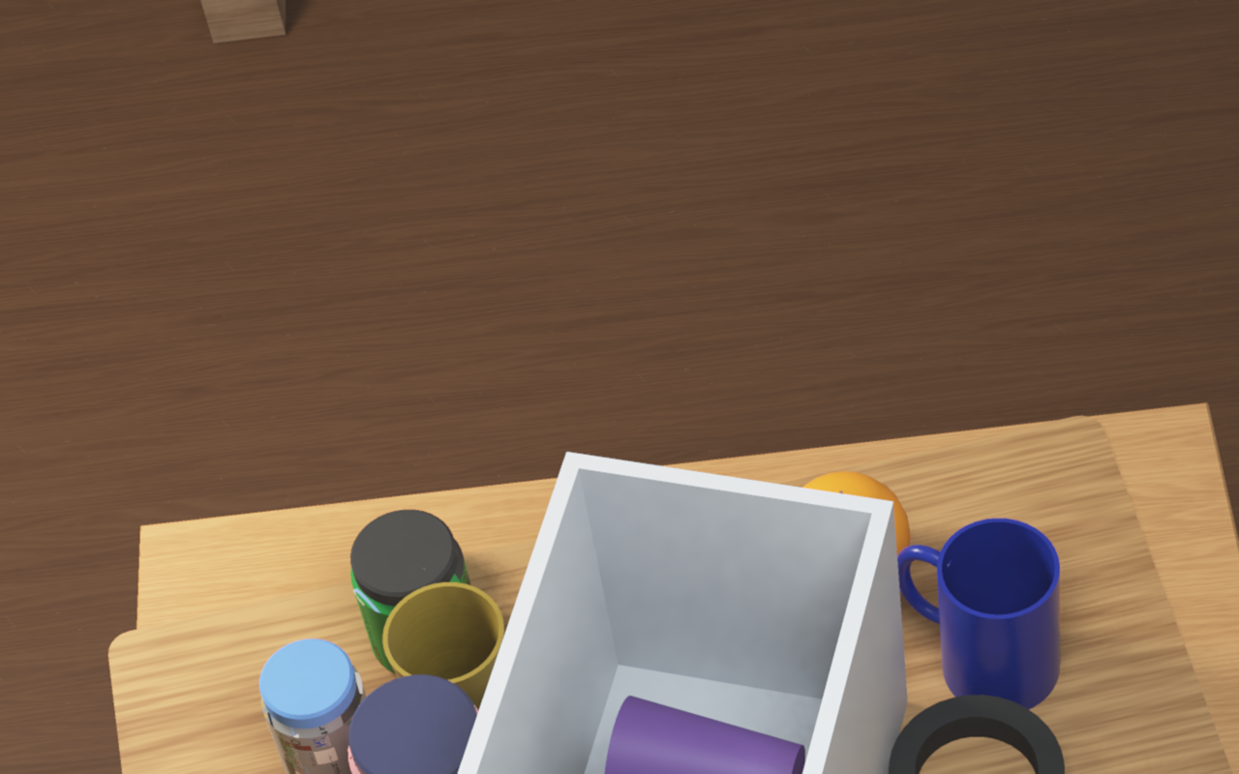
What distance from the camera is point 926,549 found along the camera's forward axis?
200.3 centimetres

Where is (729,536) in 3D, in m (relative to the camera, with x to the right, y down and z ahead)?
(0.066, 0.090, 1.932)

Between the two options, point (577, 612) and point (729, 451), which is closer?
point (577, 612)

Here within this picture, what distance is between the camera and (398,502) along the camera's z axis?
2.19 m

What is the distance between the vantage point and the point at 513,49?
3.58 m

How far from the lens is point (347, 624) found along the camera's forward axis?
7.000ft

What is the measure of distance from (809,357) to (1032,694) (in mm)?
1269

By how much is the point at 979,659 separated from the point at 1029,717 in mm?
52

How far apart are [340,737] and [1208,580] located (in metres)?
0.57

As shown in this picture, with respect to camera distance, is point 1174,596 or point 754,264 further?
point 754,264

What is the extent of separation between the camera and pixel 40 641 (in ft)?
10.36

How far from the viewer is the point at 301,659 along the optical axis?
2004 millimetres

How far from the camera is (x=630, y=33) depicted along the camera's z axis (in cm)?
357.9

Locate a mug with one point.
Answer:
[993,584]

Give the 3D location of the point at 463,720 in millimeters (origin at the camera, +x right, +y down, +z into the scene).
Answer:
(-93, 199, 1914)

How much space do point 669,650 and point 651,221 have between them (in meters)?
1.39

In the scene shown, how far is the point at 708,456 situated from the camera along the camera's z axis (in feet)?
10.52
